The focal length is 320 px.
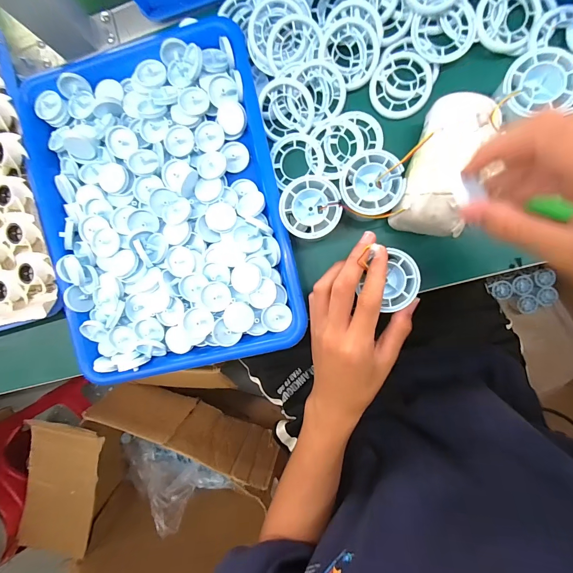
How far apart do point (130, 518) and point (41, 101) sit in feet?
3.661

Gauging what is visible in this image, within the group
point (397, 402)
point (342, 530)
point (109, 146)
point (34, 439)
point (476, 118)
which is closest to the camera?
point (476, 118)

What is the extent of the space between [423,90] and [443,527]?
1.252ft

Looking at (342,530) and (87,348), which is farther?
(87,348)

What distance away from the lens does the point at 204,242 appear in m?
0.327

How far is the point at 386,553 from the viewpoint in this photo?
252 millimetres

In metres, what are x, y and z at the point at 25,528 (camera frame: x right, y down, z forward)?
(-0.634, 0.589, 0.772)

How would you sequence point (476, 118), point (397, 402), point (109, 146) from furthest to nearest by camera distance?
point (397, 402) → point (109, 146) → point (476, 118)

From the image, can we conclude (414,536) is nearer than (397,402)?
Yes

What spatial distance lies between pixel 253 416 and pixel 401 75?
2.705 feet

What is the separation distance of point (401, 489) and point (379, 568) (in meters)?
0.075

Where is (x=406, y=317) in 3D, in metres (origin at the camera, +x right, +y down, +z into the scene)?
(0.107, 0.028, 0.283)

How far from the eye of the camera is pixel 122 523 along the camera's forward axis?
3.095ft

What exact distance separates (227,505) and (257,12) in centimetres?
132.9

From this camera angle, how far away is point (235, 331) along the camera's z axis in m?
0.324

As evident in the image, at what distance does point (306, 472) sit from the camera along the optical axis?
1.081ft

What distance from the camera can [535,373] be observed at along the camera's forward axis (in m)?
0.958

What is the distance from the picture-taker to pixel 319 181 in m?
0.282

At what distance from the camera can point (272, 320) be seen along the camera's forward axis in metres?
0.324

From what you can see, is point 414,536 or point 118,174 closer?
point 414,536

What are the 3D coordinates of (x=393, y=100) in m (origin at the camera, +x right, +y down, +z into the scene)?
(0.105, -0.183, 0.312)

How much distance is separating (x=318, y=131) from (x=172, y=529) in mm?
958

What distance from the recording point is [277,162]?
33.3cm
